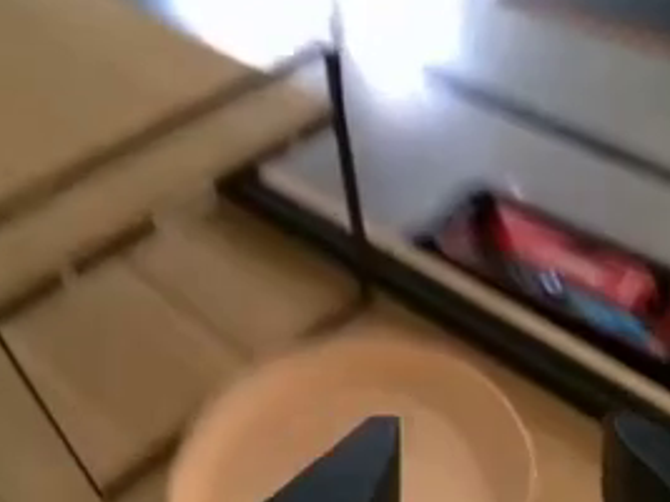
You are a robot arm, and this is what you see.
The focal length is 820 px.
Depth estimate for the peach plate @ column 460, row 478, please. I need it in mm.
421 millimeters
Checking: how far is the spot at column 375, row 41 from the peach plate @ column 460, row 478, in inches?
90.9 inches
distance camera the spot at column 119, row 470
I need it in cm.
45.5 centimeters
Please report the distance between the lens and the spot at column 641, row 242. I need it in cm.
178.6 centimeters
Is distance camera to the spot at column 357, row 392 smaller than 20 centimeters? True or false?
false
